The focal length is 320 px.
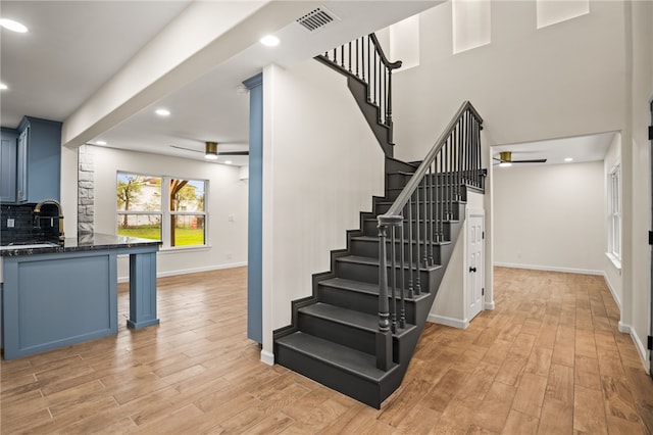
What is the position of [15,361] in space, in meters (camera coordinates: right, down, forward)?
(-2.68, 1.24, 2.78)

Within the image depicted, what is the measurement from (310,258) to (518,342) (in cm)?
227

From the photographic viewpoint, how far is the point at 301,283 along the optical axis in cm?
306

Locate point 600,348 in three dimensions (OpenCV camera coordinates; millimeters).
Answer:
(2621, 1254, 3090)

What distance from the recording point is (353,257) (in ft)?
11.6

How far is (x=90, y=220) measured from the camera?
18.0 ft

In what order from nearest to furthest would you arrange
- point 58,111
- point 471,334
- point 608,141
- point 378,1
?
point 378,1, point 471,334, point 58,111, point 608,141

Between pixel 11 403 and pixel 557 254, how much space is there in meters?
9.06

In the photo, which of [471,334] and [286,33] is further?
[471,334]

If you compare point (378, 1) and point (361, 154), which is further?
point (361, 154)

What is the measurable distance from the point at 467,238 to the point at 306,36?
2731 millimetres

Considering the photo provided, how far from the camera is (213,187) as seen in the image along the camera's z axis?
24.7 feet

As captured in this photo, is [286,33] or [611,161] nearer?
[286,33]

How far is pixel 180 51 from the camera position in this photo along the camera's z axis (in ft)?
7.62

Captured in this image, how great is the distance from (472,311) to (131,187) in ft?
21.1

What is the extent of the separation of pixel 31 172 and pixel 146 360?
3.50 m

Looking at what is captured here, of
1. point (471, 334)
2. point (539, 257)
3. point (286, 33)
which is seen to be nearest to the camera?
point (286, 33)

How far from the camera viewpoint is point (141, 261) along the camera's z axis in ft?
12.1

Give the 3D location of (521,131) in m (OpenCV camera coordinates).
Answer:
(2.60, -1.15, 4.30)

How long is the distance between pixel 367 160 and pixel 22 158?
191 inches

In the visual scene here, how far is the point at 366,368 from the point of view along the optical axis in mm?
2260

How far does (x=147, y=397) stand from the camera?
2227 millimetres

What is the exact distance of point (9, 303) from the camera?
2.82m
